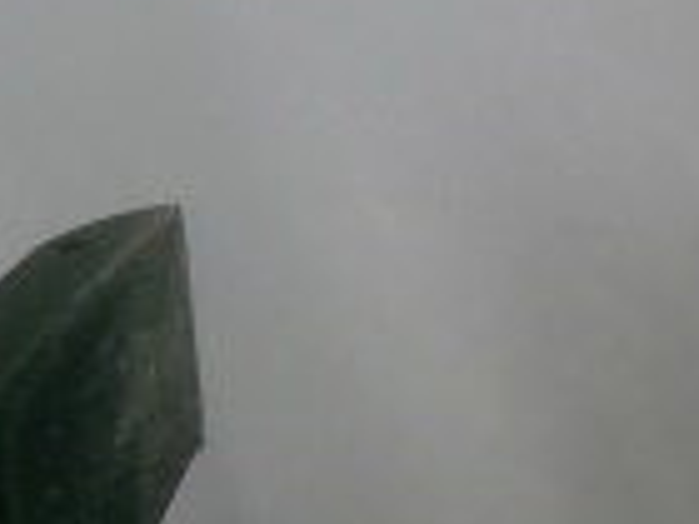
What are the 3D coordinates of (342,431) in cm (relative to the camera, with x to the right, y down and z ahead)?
(0.0, 2.3, 15.3)

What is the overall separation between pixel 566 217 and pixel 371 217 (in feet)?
0.092

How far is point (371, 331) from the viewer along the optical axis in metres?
0.155

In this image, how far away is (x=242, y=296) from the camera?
0.524 feet

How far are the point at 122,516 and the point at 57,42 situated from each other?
0.103 m

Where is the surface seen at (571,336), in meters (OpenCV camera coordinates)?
(0.031, 0.010, 0.150)

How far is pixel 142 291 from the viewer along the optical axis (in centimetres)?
9.2

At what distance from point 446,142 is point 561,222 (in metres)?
0.021

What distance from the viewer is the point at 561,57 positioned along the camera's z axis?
0.158m

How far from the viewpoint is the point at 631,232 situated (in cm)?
15.1

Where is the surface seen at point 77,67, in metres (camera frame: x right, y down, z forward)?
(-0.040, -0.030, 0.172)

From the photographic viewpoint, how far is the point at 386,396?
0.153m

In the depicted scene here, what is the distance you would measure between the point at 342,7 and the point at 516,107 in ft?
0.102

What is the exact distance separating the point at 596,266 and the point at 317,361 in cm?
4.1

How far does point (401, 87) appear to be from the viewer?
162mm

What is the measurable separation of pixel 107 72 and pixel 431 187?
2.08 inches

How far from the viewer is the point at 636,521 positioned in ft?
0.470

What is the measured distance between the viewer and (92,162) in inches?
6.62
